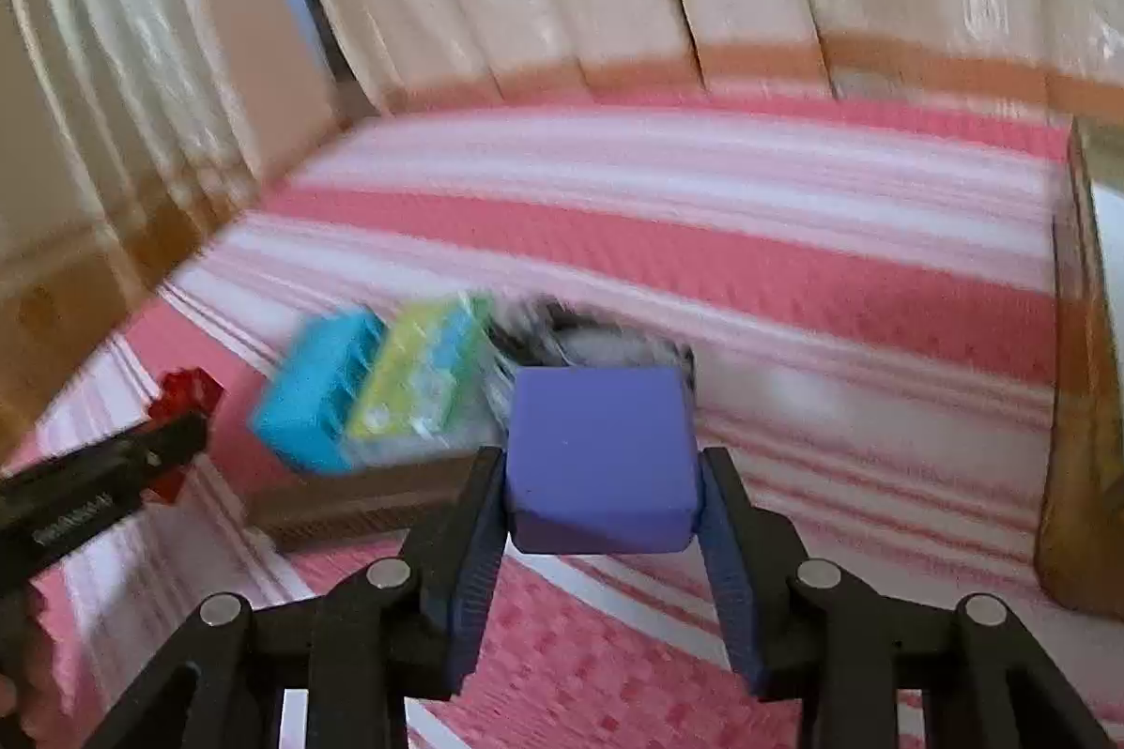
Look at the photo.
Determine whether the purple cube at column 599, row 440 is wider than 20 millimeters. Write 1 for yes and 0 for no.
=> 1
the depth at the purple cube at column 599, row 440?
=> 11.7 centimeters
